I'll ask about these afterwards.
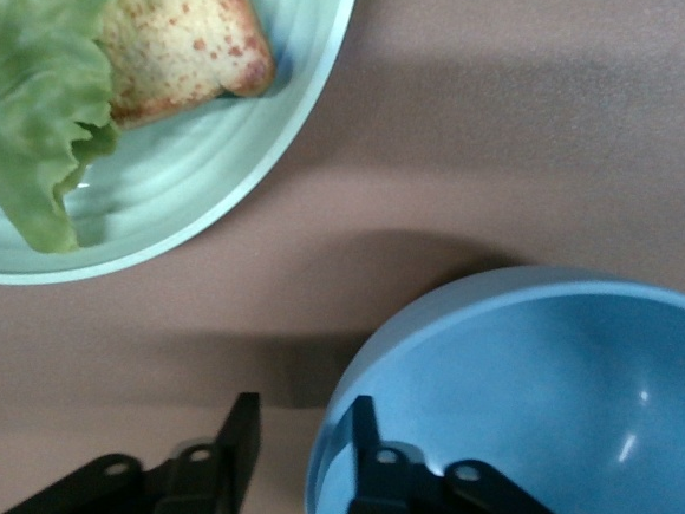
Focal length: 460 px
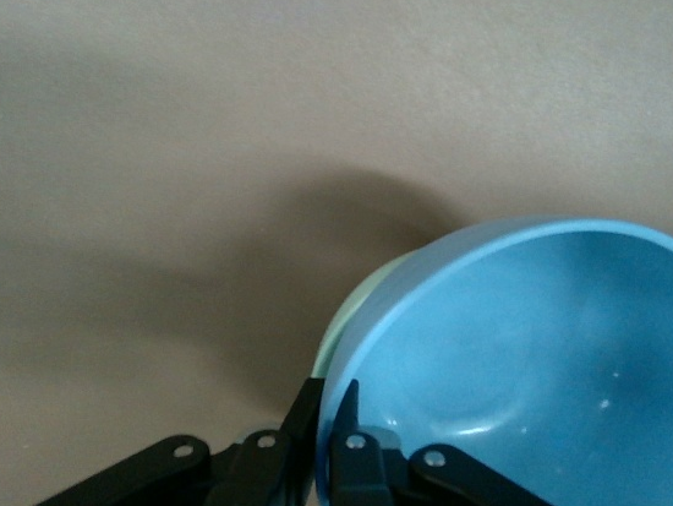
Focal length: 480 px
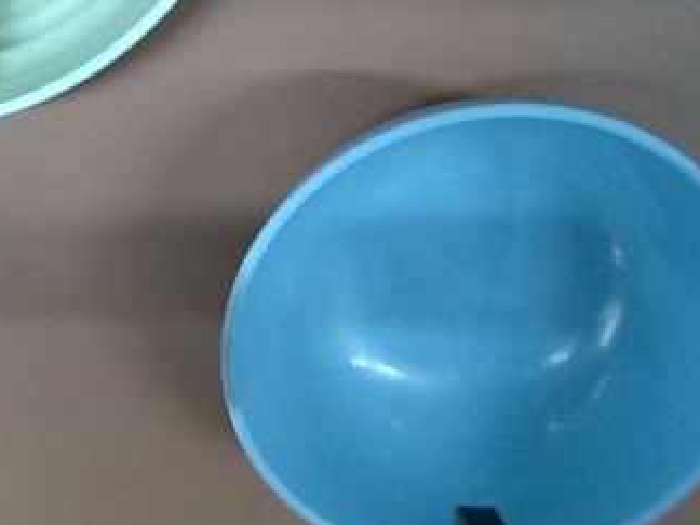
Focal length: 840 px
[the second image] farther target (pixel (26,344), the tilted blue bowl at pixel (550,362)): pixel (26,344)
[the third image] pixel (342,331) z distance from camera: 264 mm
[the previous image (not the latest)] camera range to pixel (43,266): 211 mm
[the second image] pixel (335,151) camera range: 207 mm
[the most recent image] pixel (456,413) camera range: 273 mm
